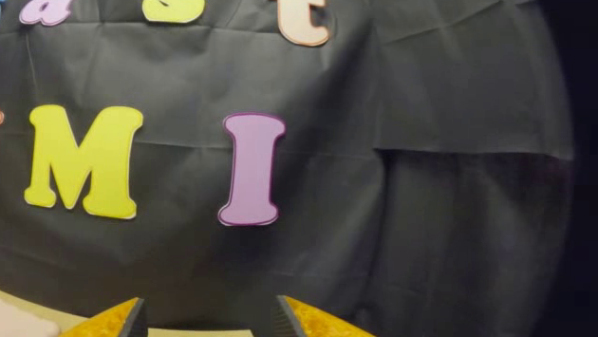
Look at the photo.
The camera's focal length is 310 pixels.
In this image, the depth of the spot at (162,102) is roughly 67.9 centimetres.
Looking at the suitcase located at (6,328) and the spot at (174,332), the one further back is the spot at (174,332).
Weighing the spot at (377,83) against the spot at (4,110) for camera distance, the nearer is the spot at (4,110).
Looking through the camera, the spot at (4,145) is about 51.7 centimetres away.
